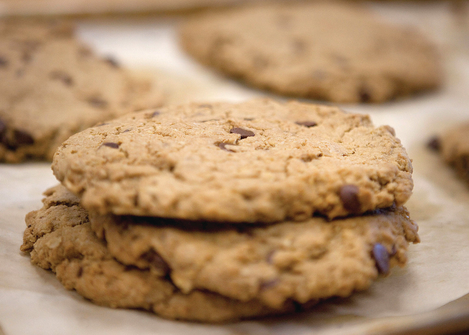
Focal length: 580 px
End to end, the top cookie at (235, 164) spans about 9.4 cm.
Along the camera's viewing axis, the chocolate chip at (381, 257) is 14.8 cm out.
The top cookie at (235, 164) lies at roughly 15.1 cm from the camera.
